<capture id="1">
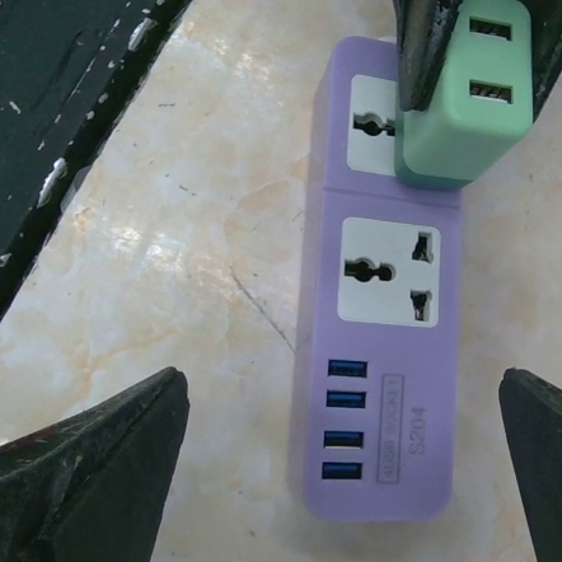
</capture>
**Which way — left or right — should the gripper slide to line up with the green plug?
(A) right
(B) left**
(A)

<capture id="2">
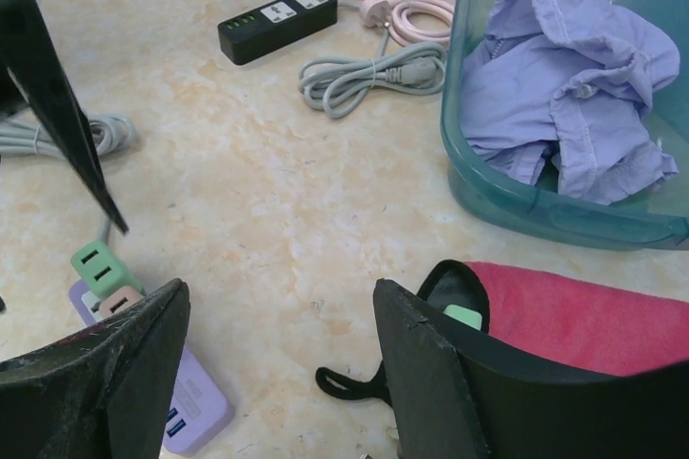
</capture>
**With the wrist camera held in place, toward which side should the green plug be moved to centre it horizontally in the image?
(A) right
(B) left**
(A)

